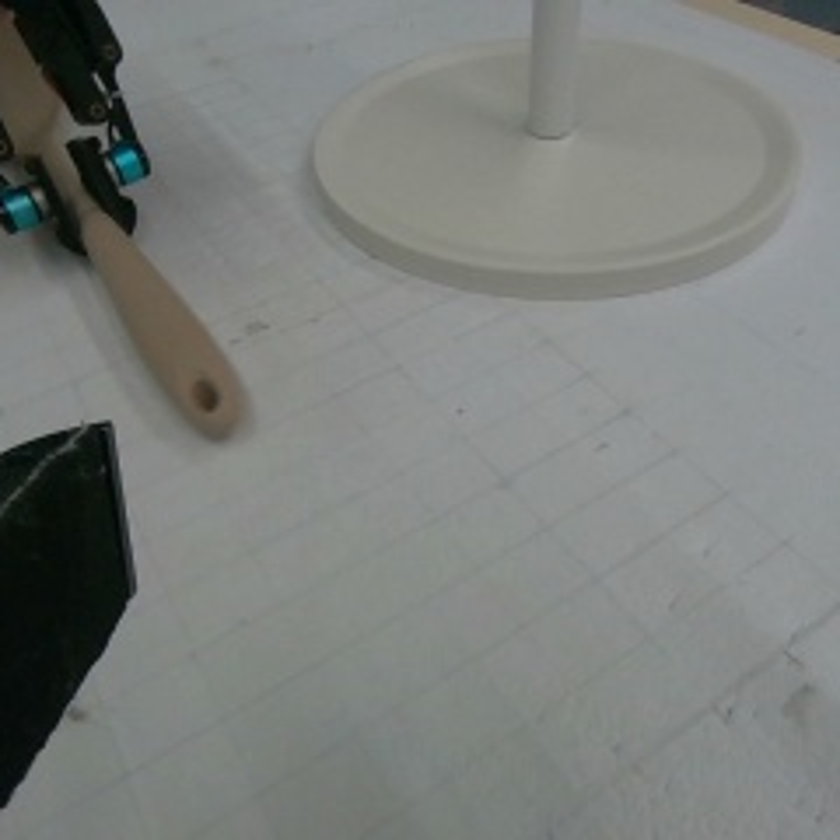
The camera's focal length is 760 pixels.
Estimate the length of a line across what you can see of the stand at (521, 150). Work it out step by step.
Actual size ≈ 20.3 cm
Opposite edges: (313, 150), (792, 150)
Apparent size = 792 − 313 = 479 px
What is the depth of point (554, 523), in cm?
20.7
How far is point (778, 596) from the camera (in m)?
0.187
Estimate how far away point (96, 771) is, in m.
0.169
